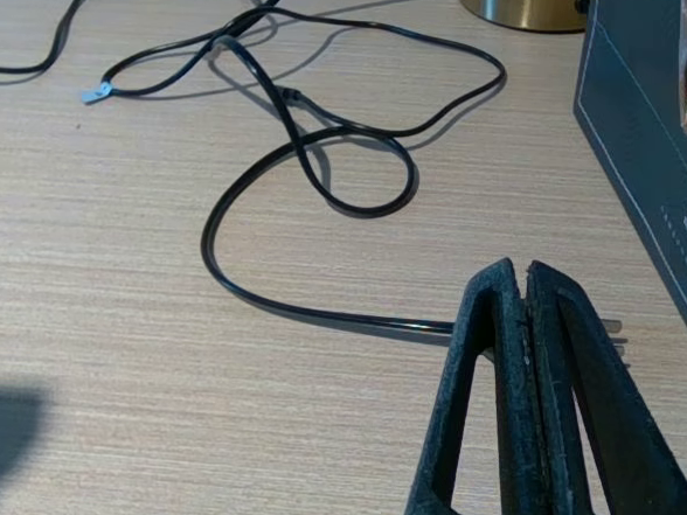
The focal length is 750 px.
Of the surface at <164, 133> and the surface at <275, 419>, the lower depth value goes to the surface at <275, 419>.
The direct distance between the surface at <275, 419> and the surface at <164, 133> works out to 19.9 cm.
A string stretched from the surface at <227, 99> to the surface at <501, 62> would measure 15.7 cm.
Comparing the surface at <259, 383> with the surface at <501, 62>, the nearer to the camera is the surface at <259, 383>.
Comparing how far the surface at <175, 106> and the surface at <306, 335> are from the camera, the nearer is the surface at <306, 335>.
